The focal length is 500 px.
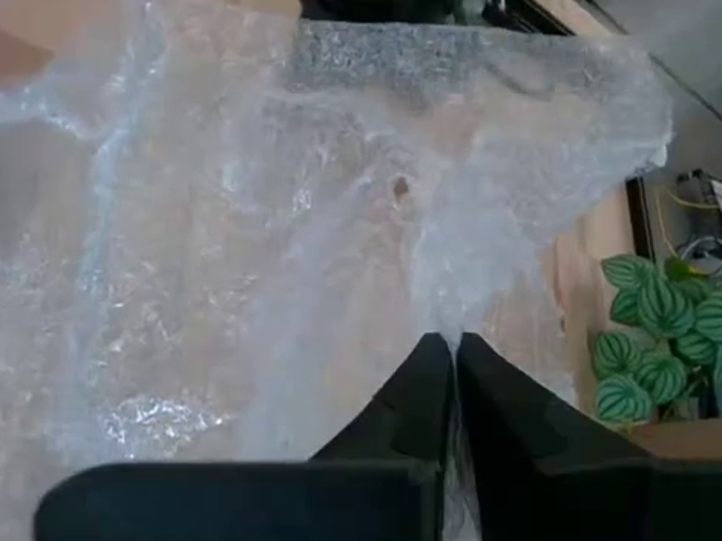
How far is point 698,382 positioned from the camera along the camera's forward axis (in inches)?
18.59

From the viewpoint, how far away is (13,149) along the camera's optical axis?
291mm

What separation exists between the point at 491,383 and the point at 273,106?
27.2cm

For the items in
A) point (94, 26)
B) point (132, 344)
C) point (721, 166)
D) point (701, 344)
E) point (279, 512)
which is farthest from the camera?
point (721, 166)

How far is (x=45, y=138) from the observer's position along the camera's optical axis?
0.29 m

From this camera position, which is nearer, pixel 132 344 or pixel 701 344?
pixel 132 344

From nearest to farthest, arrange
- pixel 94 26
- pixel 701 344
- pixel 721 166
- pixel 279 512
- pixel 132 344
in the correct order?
pixel 279 512 < pixel 132 344 < pixel 94 26 < pixel 701 344 < pixel 721 166

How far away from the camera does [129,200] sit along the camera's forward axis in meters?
0.28

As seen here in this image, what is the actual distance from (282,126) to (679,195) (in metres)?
3.10

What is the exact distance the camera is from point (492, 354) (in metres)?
0.09

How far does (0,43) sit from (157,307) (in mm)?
198

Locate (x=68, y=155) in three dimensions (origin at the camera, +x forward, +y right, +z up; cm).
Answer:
(29.2, -16.2, 6.4)

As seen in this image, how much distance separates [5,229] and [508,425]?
29.8 cm

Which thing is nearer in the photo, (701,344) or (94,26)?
(94,26)

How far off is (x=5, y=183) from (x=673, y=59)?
13.109 ft

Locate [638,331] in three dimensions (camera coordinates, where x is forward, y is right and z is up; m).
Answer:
(0.538, 0.317, -0.070)

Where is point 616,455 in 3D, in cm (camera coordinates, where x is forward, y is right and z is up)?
(5.5, 3.0, -2.1)

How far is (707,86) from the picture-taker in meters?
3.27

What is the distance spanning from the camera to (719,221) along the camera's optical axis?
8.801 feet

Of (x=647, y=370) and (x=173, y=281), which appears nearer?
(x=173, y=281)

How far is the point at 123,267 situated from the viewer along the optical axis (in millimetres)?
269

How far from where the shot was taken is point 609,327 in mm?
582

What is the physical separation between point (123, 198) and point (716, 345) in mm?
531
